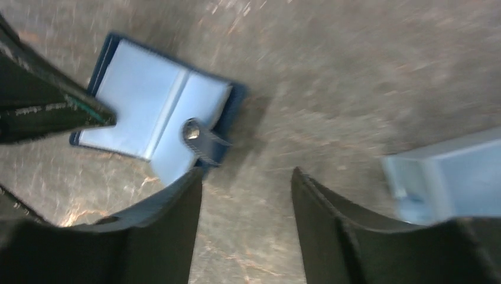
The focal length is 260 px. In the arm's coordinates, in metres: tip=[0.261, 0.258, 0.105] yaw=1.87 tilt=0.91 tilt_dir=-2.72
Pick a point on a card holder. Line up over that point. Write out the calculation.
Card holder: at (174, 103)
Going straight down, the gripper lands at: (262, 162)
Gap right in the picture: about -0.076 m
Gap up in the picture: about 0.053 m
Picture right, in the arm's axes = (cos(yaw), sin(yaw)) = (cos(1.87), sin(1.87)) = (-0.295, 0.956)
Picture up, in the arm's axes = (-sin(yaw), cos(yaw)) = (-0.956, -0.295)
Move = gap right * picture right + gap up * picture up = -0.076 * (-0.295, 0.956) + 0.053 * (-0.956, -0.295) = (-0.028, -0.088) m
New position = tip + move = (0.261, 0.258) + (-0.028, -0.088) = (0.233, 0.170) m
Distance to move = sqrt((-0.028)^2 + (-0.088)^2) = 0.092 m
Lined up to begin with (within 0.02 m)? 0.092 >= 0.02, so no
